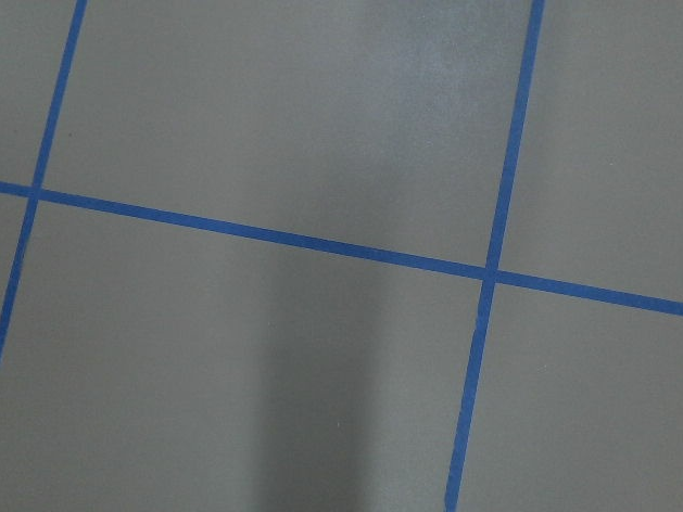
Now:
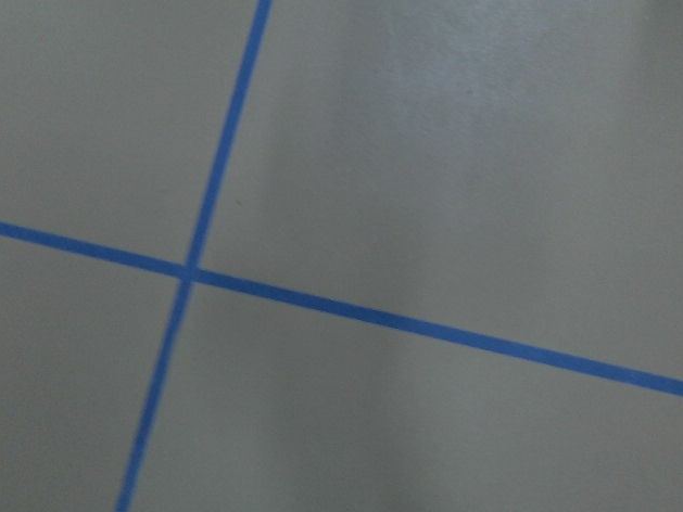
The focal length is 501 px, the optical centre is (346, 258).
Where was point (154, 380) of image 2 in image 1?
[11, 279]
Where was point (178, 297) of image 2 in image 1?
[27, 213]
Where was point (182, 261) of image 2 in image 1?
[29, 184]
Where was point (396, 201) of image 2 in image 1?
[190, 124]
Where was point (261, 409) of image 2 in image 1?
[92, 296]
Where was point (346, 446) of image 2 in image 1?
[159, 320]
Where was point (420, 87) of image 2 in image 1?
[205, 35]
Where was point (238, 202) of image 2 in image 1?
[71, 135]
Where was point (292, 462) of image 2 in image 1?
[118, 337]
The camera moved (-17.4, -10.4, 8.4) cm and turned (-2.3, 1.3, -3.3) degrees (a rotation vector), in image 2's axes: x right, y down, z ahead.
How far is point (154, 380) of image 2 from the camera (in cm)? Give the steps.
In image 1: (11, 279)
Lens distortion: small
Corrected for the turn = (11, 279) rotated by (2.3, -1.3, 3.3) degrees = (-6, 239)
Disparity in x = -6 − 154 = -160 px
Pixels from centre = -6 − 346 = -352 px
Depth = (focal length × move right − pixels from centre × move ahead) ÷ disparity = (501 × (-17.4) − (-352) × 8.4) ÷ (-160) = (-8717.4 − (-2956.8)) ÷ (-160) = -5760.6 ÷ (-160) = 36.0 cm
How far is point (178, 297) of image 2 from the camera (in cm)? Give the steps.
In image 1: (27, 213)
Lens distortion: small
Corrected for the turn = (27, 213) rotated by (2.3, -1.3, 3.3) degrees = (13, 173)
Disparity in x = 13 − 178 = -165 px
Pixels from centre = 13 − 346 = -333 px
Depth = (focal length × move right − pixels from centre × move ahead) ÷ disparity = (501 × (-17.4) − (-333) × 8.4) ÷ (-165) = (-8717.4 − (-2797.2)) ÷ (-165) = -5920.2 ÷ (-165) = 35.9 cm
